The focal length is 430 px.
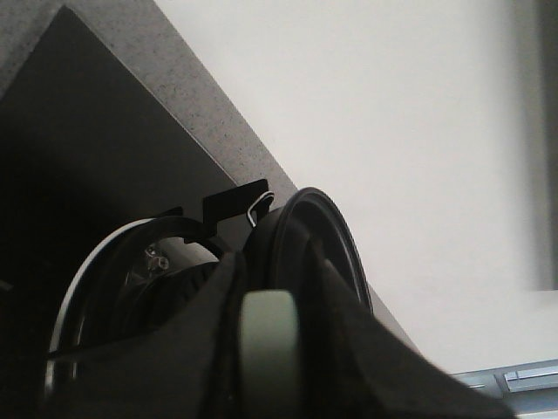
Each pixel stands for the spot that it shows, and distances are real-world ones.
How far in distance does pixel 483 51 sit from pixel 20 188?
0.385 meters

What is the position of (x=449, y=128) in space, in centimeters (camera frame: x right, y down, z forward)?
(18.5, -6.7, 46.8)

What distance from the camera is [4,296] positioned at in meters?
0.177

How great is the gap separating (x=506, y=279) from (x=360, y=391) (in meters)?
0.772

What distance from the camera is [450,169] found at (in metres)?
0.520

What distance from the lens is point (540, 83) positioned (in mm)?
422

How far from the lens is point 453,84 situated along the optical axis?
0.423m

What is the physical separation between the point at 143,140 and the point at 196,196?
6.2cm

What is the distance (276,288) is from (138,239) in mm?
106

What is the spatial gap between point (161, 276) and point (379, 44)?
0.925 feet

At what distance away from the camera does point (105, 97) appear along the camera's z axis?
0.270 m

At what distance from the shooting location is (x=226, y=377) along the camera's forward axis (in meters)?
0.078

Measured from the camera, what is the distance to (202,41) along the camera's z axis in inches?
15.43

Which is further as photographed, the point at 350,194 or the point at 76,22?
the point at 350,194

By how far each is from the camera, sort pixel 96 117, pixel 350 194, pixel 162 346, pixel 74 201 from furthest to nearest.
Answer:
pixel 350 194 → pixel 96 117 → pixel 74 201 → pixel 162 346

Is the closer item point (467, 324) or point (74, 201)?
point (74, 201)

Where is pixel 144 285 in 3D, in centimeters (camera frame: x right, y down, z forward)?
(-7.1, 5.0, 22.5)

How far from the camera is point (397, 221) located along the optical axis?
0.604 metres

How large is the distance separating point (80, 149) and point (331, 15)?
239mm

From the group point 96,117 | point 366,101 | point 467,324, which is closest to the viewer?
point 96,117

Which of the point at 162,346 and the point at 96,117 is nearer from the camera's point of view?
the point at 162,346

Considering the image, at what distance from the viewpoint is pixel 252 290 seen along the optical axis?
0.156 metres

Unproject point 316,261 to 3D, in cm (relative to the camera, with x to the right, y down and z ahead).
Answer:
(1.0, 1.9, 11.4)
